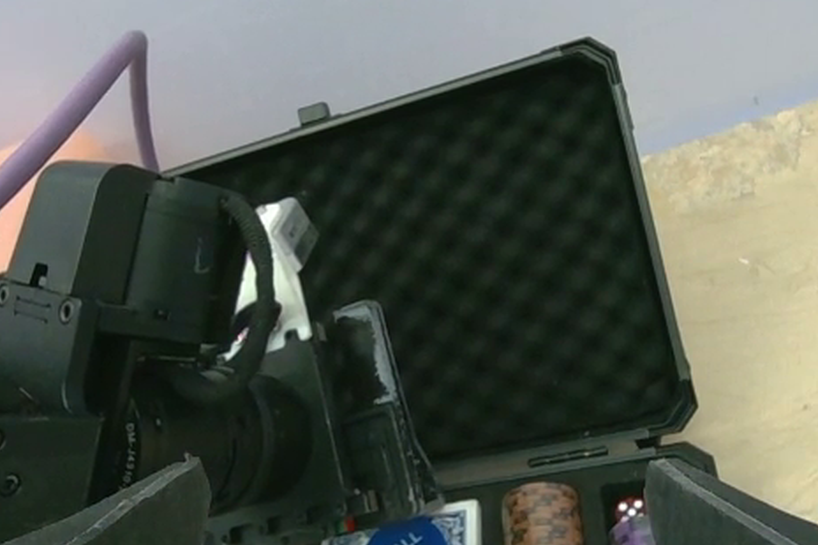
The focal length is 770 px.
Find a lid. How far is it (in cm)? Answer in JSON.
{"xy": [464, 187], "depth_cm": 43.4}
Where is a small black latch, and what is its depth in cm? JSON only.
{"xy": [312, 113], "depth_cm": 43.2}
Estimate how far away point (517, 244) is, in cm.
43.1
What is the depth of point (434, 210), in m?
0.440
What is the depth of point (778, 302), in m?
0.492
